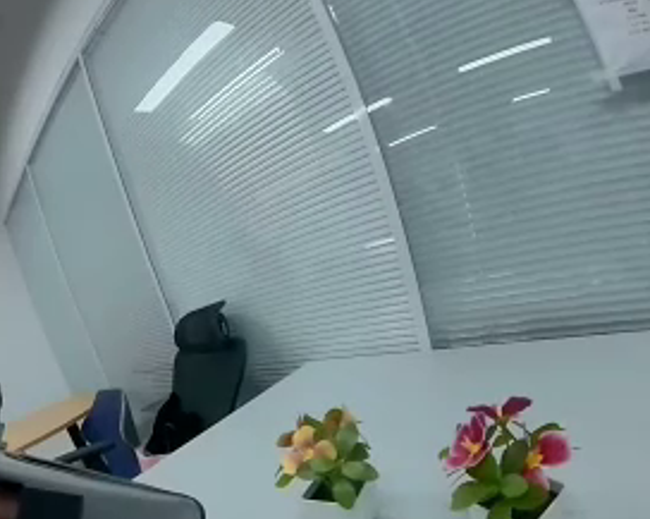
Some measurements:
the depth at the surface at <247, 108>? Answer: Approx. 1.102 metres
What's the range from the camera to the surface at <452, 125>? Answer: Approx. 0.840 metres
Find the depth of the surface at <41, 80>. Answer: Approx. 1.728 metres
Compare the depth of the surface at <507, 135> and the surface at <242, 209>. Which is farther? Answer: The surface at <242, 209>
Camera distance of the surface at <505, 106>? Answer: Approx. 0.774 metres
